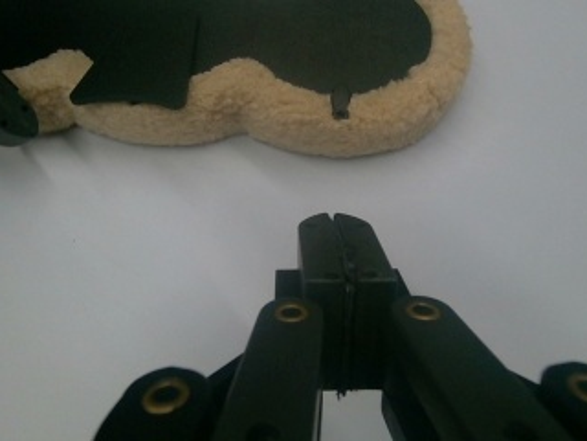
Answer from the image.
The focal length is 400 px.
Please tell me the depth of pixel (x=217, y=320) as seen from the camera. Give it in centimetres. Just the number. 16.2
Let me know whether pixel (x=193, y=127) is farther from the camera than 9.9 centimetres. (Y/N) Y
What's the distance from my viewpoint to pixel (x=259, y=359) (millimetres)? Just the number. 61
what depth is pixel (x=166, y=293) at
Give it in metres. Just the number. 0.167
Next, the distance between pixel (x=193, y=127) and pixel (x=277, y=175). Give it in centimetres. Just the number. 4.6
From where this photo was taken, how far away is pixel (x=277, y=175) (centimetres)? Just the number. 19.3
